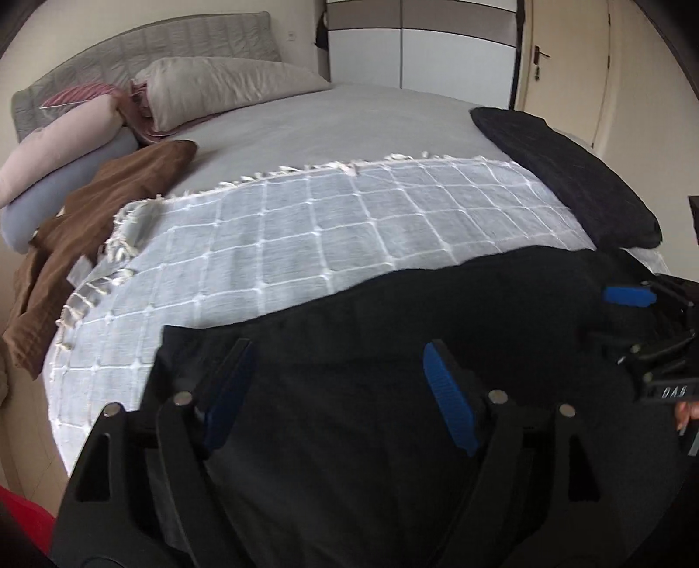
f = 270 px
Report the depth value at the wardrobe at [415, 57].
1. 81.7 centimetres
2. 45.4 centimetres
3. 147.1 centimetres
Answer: 3. 147.1 centimetres
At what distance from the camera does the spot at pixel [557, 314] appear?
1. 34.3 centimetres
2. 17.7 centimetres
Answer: 2. 17.7 centimetres
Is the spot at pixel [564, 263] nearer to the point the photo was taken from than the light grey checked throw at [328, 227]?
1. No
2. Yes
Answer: 2. Yes
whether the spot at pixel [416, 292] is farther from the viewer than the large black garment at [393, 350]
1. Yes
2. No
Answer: 1. Yes
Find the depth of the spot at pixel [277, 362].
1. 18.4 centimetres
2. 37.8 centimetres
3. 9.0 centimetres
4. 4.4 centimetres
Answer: 1. 18.4 centimetres
